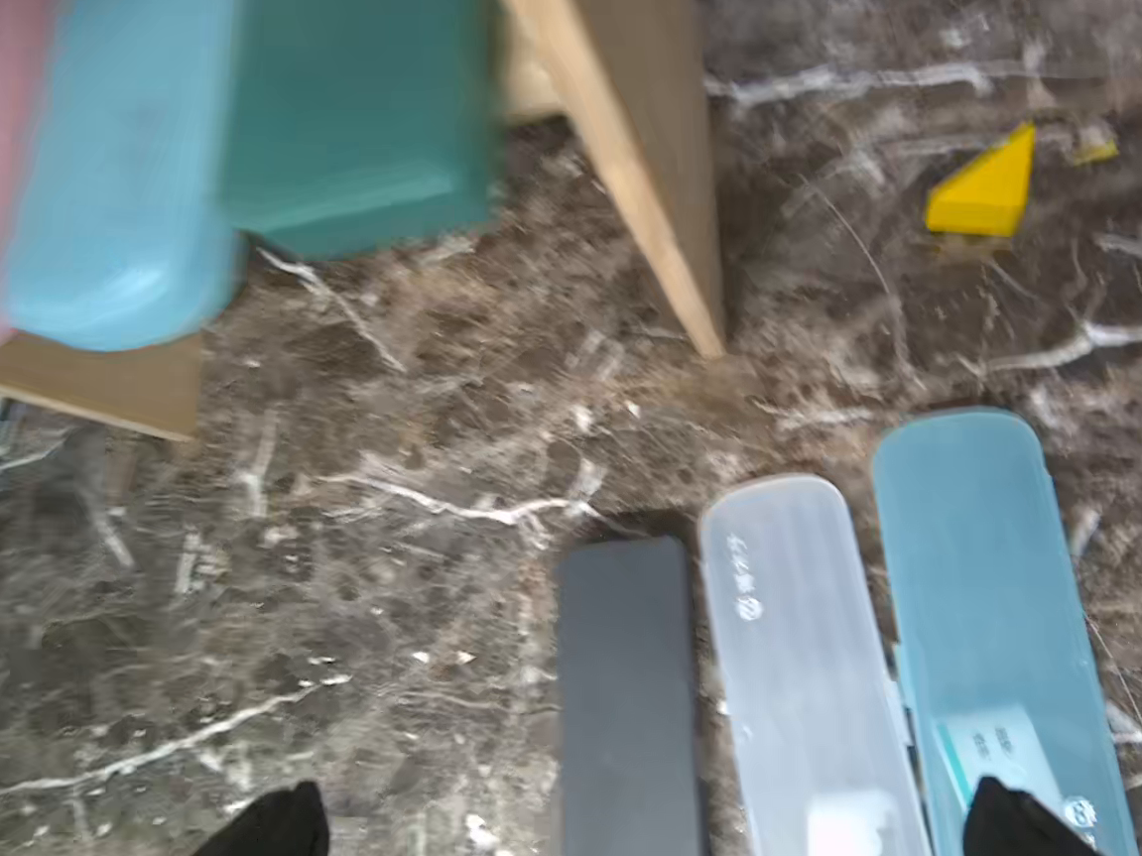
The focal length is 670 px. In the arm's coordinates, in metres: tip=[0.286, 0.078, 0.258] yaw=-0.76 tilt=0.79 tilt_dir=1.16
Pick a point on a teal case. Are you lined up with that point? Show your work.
Teal case: at (998, 677)
Spot straight below the gripper: (802, 693)
Offset right in the picture ~ 0.084 m
Offset up in the picture ~ 0.008 m
Picture right, in the arm's axes = (cos(yaw), sin(yaw)) = (cos(-0.76), sin(-0.76)) = (0.725, -0.689)
Picture up, in the arm's axes = (-sin(yaw), cos(yaw)) = (0.689, 0.725)
Move = offset right * picture right + offset up * picture up = 0.084 * (0.725, -0.689) + 0.008 * (0.689, 0.725) = (0.066, -0.052) m
Target = tip + move = (0.286, 0.078) + (0.066, -0.052) = (0.352, 0.026) m
Length of the move = sqrt(0.066**2 + (-0.052)**2) = 0.084 m
Lined up (within 0.02 m)? 0.084 >= 0.02, so no
